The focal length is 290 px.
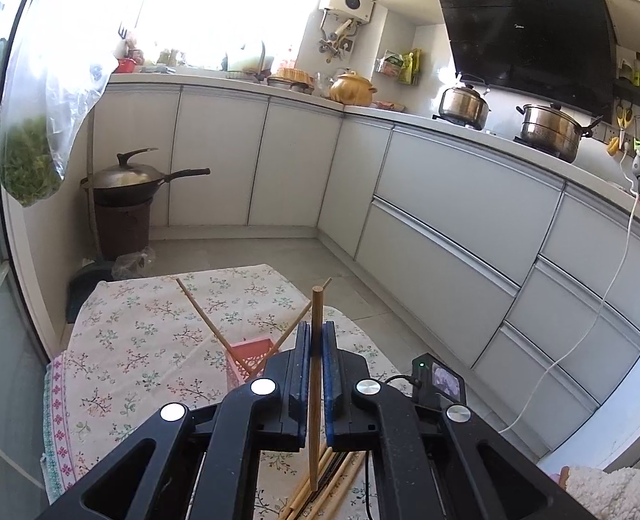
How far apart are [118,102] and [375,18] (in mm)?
1642

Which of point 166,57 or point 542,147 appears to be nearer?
point 542,147

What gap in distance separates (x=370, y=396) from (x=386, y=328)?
3.520ft

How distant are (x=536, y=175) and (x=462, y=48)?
995 mm

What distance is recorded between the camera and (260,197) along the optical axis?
1.399 m

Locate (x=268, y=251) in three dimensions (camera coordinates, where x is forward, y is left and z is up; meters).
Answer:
(1.438, 0.256, 0.045)

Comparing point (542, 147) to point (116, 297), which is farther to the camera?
point (542, 147)

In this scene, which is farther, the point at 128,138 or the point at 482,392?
the point at 128,138

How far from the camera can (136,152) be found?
84.3 centimetres

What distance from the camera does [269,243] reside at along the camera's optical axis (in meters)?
1.519

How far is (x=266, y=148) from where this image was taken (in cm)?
127.9

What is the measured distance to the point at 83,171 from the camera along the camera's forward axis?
33.24 inches

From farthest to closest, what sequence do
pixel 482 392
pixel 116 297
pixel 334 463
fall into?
pixel 482 392, pixel 116 297, pixel 334 463

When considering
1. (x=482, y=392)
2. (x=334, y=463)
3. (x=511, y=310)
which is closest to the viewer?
(x=334, y=463)

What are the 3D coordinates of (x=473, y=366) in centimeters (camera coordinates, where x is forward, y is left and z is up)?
(81.4, -50.5, -35.0)

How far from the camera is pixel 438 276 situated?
37.15 inches

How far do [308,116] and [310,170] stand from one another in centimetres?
28.3

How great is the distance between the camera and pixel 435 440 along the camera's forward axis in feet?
0.203

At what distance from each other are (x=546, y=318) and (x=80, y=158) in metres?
1.664

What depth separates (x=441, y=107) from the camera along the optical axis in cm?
107.6

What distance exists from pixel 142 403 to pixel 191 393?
83mm

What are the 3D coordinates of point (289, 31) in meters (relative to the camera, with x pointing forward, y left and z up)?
(1.466, 0.201, 1.511)

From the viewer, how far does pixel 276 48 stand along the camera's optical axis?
149.9 centimetres
